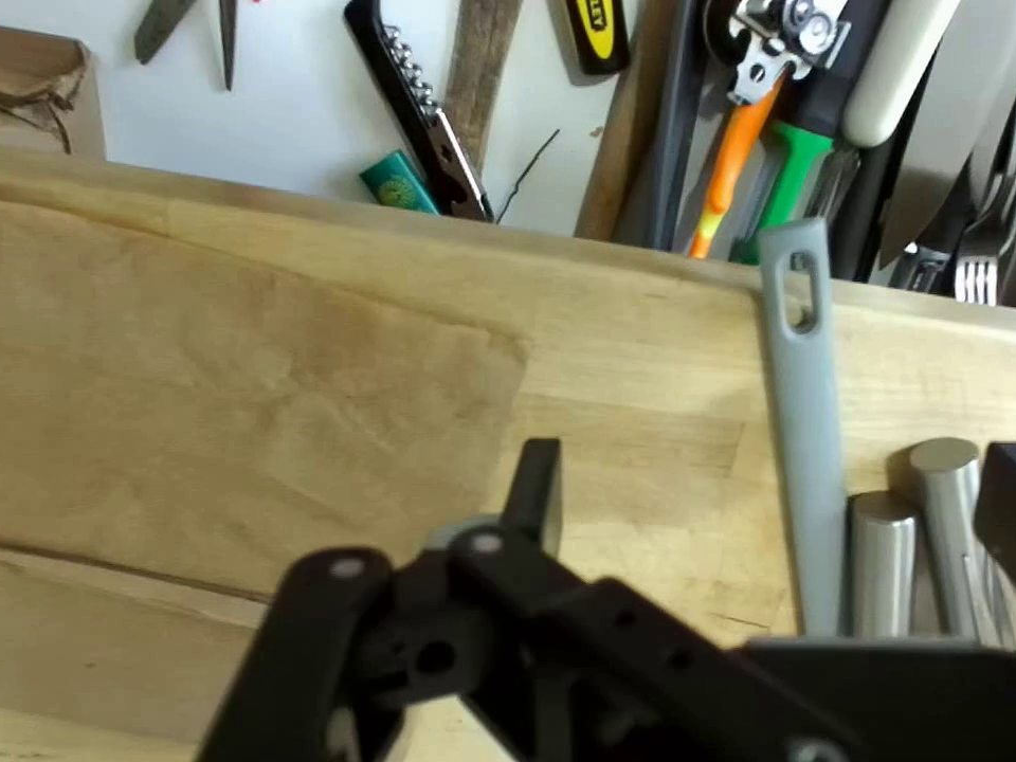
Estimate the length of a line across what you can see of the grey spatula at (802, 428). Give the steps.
Real size ≈ 2.1 cm
Endpoints: (774, 431), (840, 426)
Size in the image = √((840 − 774)² + (431 − 426)²) = 66 px
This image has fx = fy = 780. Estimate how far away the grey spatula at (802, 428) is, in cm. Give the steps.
Distance = focal length × real size ÷ size in the image = 780 × 2.1 ÷ 66 = 24.8 cm
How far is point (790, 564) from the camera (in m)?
0.289
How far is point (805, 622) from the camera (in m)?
0.298
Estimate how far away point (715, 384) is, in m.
0.250
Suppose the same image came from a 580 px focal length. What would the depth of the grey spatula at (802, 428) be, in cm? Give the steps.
Distance = focal length × real size ÷ size in the image = 580 × 2.1 ÷ 66 = 18.5 cm
